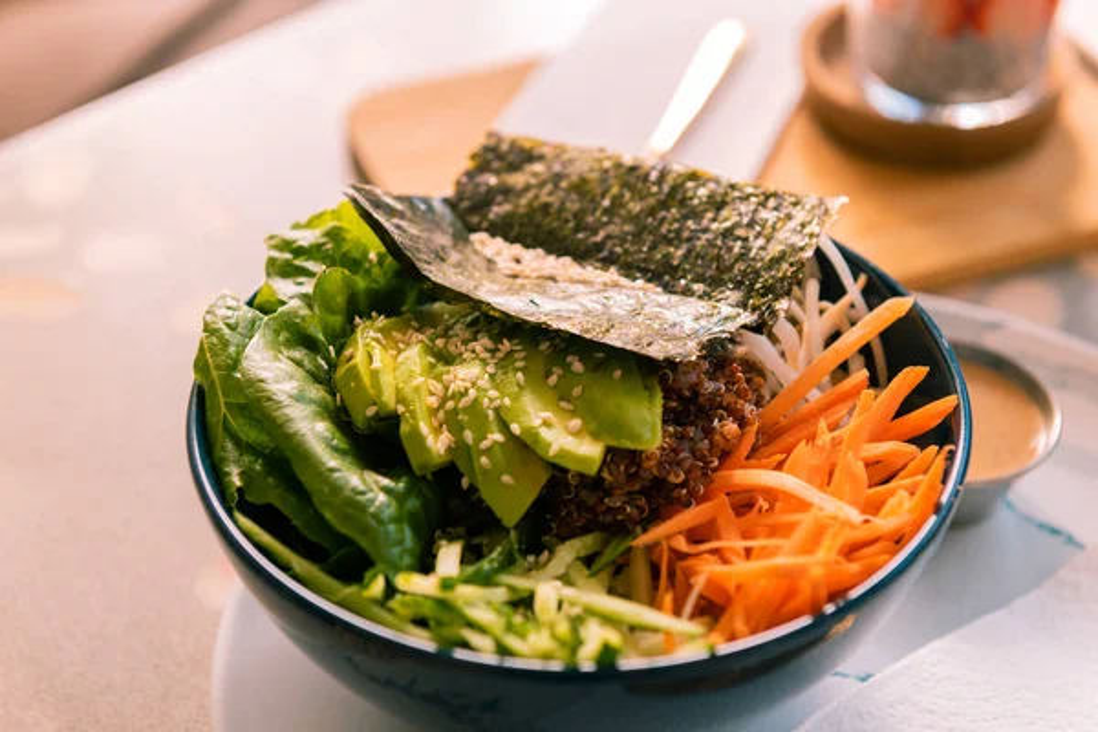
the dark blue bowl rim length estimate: 14.6 centimetres.
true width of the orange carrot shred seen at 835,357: 0.5 centimetres.
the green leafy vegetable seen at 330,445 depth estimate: 40.0 centimetres.
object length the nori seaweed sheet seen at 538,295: 9.5 centimetres.
